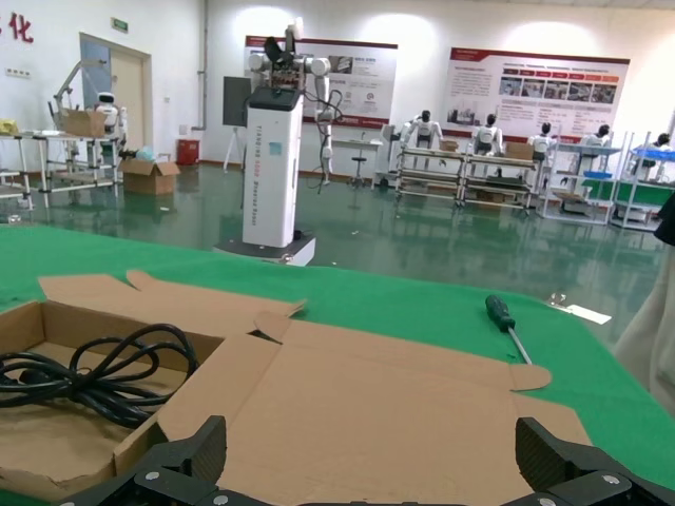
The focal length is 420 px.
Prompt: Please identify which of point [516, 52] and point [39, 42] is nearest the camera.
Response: Point [39, 42]

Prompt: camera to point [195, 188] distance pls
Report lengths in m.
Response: 5.69m

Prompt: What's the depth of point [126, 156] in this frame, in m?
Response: 5.23m

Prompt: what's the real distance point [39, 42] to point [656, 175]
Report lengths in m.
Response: 7.60m

